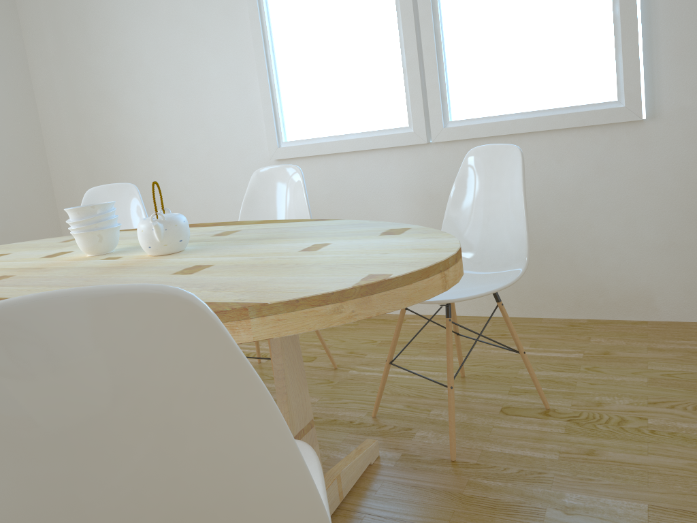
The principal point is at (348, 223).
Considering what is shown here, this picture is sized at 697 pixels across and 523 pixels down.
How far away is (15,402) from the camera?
1.92ft

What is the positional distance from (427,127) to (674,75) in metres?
1.08

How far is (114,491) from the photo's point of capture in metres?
0.63

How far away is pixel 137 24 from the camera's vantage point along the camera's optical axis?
3661 millimetres

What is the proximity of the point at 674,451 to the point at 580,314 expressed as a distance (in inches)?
45.7

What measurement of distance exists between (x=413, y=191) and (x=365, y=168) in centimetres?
29

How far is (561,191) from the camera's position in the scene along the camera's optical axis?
9.09 ft

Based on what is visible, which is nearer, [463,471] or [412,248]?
[412,248]

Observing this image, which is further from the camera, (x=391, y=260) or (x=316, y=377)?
(x=316, y=377)

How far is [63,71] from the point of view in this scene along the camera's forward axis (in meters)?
4.01

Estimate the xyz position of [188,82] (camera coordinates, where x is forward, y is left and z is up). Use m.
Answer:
(3.58, 0.95, 0.84)

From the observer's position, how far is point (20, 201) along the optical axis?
13.3 feet

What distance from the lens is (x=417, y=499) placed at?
1.64 metres

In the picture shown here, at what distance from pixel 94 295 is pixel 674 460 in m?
1.70

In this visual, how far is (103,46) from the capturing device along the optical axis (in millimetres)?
3816

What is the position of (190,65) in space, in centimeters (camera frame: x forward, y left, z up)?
(355, 93, 93)

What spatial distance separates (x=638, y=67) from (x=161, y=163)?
8.91 feet

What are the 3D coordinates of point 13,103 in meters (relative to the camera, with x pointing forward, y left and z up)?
(4.03, 2.24, 0.81)

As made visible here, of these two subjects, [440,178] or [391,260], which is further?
[440,178]

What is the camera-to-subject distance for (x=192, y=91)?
358 centimetres

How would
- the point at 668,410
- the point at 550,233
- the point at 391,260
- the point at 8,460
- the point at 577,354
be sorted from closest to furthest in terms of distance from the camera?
the point at 8,460
the point at 391,260
the point at 668,410
the point at 577,354
the point at 550,233

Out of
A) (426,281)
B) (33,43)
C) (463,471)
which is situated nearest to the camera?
(426,281)

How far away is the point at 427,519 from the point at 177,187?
2.73m
